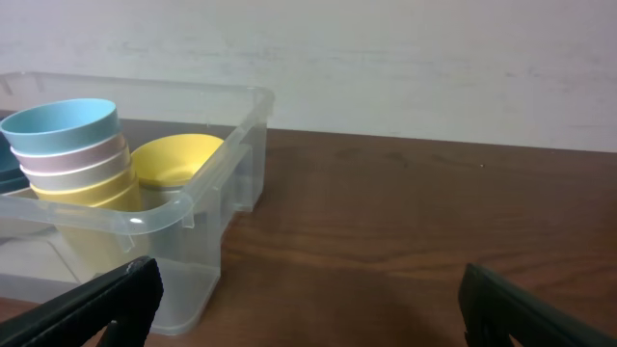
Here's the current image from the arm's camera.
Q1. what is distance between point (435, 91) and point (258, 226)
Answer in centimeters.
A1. Roughly 38.8 centimeters.

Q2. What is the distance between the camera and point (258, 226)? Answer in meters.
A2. It's 0.374 meters away.

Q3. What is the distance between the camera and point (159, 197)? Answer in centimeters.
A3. Somewhere near 33.5 centimeters.

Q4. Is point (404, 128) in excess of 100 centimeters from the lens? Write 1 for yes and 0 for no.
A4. 0

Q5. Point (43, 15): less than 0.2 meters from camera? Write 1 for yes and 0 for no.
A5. 0

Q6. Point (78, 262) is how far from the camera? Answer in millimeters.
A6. Maybe 213 millimeters.

